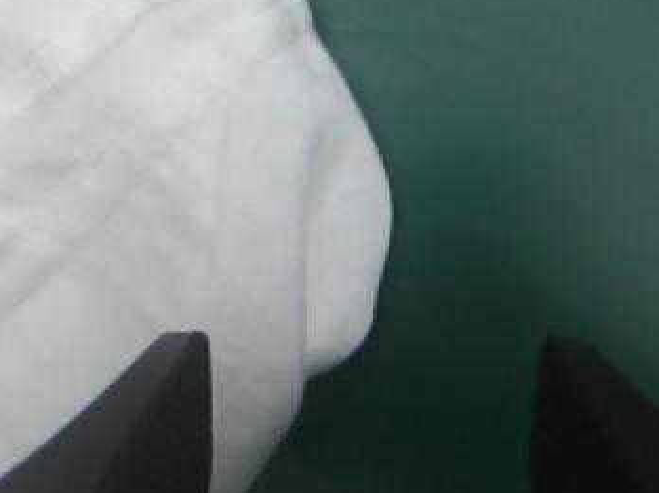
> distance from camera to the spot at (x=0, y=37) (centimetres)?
15.1
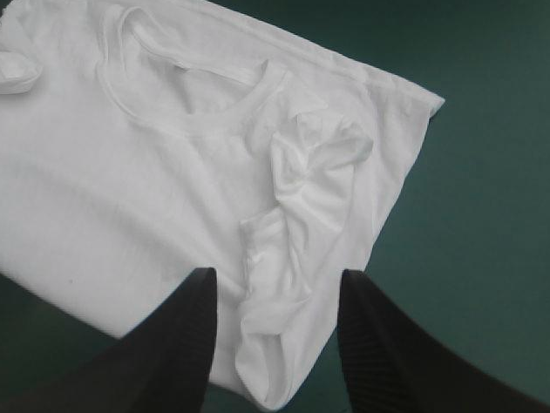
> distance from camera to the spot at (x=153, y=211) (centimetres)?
35.9
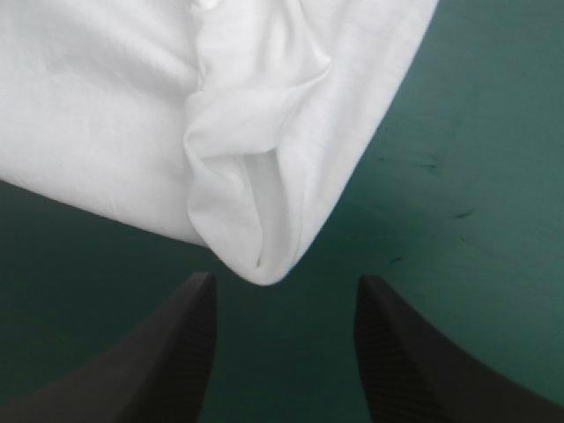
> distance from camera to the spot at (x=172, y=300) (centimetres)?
10.0
